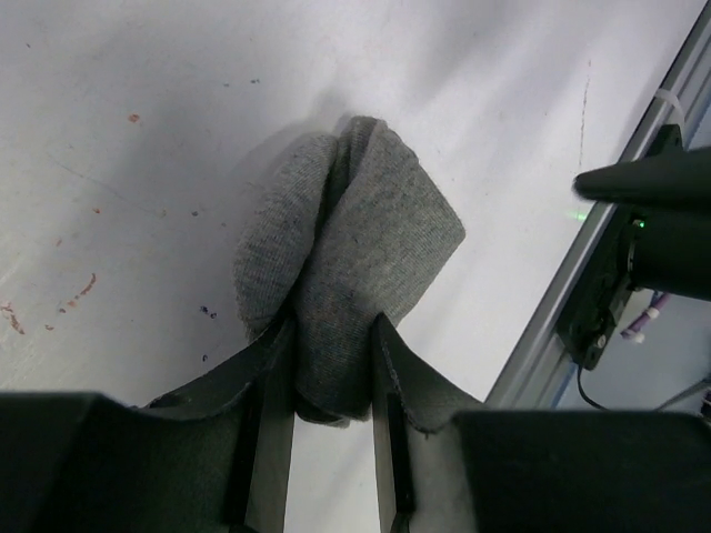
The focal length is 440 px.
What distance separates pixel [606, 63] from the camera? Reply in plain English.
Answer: From where the picture was taken, pixel [606, 63] is about 27.3 cm away.
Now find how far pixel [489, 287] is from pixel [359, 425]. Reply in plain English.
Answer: Pixel [489, 287] lies at a distance from pixel [359, 425] of about 10.5 cm.
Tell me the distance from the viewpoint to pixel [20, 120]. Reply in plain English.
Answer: The camera sees pixel [20, 120] at a depth of 10.6 cm.
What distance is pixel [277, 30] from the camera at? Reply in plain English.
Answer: From the lens, pixel [277, 30] is about 14.0 cm away.
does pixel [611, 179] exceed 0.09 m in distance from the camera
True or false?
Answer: true
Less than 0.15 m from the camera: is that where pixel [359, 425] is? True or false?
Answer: false
